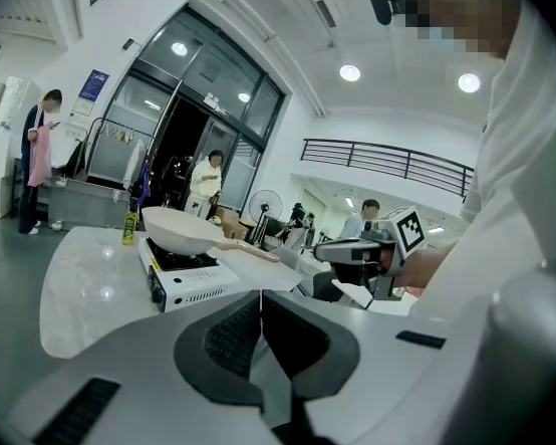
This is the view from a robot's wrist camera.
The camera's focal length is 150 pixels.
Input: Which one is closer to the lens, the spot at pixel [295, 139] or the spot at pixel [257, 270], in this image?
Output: the spot at pixel [257, 270]
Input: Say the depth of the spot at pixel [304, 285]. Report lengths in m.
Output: ~1.54 m
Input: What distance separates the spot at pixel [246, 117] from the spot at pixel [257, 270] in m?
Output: ~3.75 m
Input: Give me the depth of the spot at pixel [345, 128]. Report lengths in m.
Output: ~4.03 m
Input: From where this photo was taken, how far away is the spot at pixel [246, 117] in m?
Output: ~3.18 m
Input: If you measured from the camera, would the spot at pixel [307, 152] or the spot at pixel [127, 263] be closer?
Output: the spot at pixel [127, 263]
